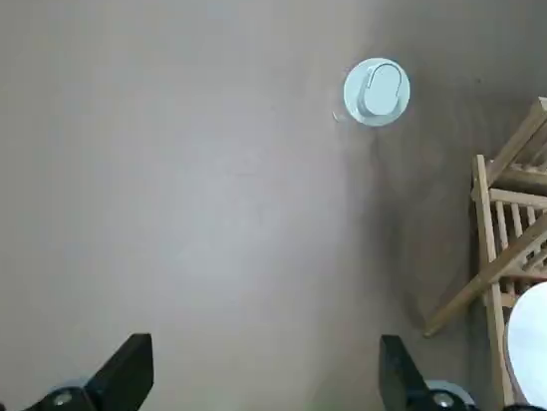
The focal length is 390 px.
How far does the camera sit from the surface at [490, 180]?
53.7 cm
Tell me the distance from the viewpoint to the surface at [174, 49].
58.0 cm
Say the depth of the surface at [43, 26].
59.0 cm
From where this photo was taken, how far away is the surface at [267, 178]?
60.5 cm
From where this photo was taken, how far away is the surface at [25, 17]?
58.9 cm
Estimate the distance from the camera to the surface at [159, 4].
56.9 cm
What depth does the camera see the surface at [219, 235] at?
62.9 cm
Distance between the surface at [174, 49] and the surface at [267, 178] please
23.3 cm
